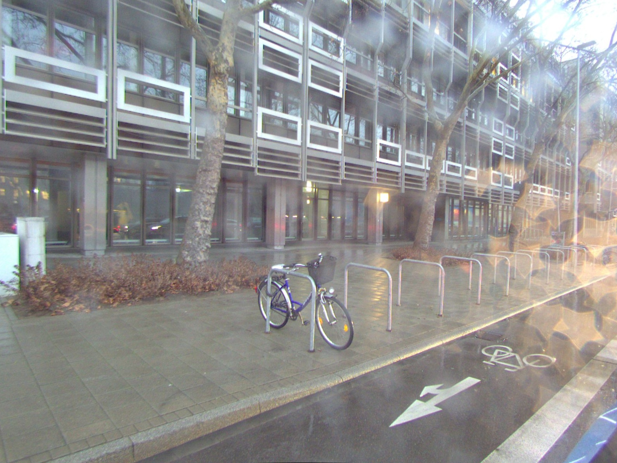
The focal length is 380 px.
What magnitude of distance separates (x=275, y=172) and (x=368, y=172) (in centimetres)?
632

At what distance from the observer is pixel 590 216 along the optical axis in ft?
156

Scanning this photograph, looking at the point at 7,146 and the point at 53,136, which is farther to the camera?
the point at 7,146

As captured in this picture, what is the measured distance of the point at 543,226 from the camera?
4273 cm

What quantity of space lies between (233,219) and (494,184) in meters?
21.3

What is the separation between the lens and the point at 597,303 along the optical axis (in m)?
8.02

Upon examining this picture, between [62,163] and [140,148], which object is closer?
[140,148]

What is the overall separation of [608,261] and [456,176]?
13385mm

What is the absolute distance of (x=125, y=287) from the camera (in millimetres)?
6836

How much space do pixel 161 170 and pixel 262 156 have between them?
14.3 ft

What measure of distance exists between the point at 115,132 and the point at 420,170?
1672cm

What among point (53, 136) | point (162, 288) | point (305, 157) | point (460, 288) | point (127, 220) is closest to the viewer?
point (162, 288)

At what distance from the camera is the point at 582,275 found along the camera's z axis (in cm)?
1252

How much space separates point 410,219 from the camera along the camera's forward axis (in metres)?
29.0

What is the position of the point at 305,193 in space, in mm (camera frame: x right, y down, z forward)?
(-170, -2350, 24851)

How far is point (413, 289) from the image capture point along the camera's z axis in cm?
856

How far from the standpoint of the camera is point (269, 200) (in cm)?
1715

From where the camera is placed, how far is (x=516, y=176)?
36.5 meters

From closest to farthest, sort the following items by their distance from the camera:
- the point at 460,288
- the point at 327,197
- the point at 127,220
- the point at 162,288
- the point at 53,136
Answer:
the point at 162,288, the point at 460,288, the point at 53,136, the point at 327,197, the point at 127,220

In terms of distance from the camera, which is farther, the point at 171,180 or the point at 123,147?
the point at 171,180

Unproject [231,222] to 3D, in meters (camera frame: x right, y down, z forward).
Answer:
(-3.98, -0.43, 19.60)

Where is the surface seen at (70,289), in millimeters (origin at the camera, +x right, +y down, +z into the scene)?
(-3930, 929, 6299)

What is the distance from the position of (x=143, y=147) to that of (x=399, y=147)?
1371cm
